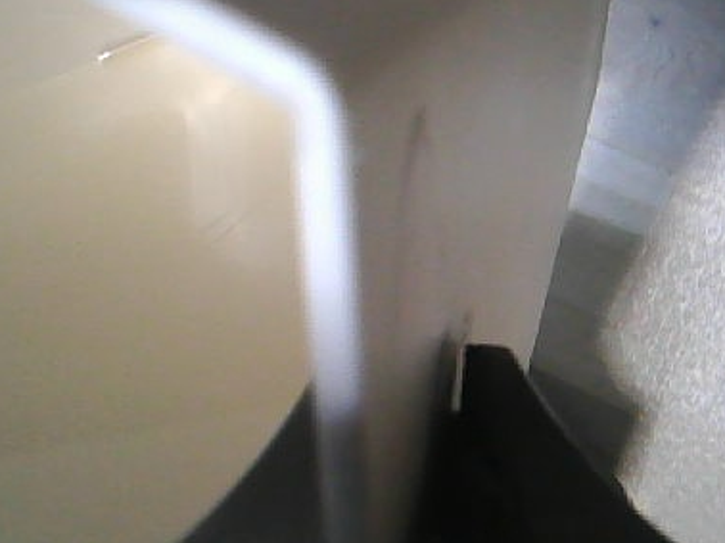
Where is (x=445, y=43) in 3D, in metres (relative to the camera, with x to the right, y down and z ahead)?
(0.007, -0.019, 0.079)

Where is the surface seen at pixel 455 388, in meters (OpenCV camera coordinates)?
(0.012, 0.015, 0.121)

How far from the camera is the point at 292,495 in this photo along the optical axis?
0.281ft

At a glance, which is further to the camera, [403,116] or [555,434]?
[555,434]

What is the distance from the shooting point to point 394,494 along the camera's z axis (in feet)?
0.281

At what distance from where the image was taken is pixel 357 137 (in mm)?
64

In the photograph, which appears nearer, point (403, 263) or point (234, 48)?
point (234, 48)

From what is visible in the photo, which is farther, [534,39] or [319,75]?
[534,39]

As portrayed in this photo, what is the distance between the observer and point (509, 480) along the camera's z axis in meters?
0.092

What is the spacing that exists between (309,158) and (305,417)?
0.044 metres

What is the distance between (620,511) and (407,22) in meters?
0.047

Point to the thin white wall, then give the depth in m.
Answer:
(373,384), 0.086 m

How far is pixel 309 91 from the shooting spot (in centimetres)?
6.0

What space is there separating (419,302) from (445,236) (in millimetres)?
11

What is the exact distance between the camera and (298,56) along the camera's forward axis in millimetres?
61

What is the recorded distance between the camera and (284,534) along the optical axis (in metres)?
0.079

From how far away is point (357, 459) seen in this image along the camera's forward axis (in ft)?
0.295
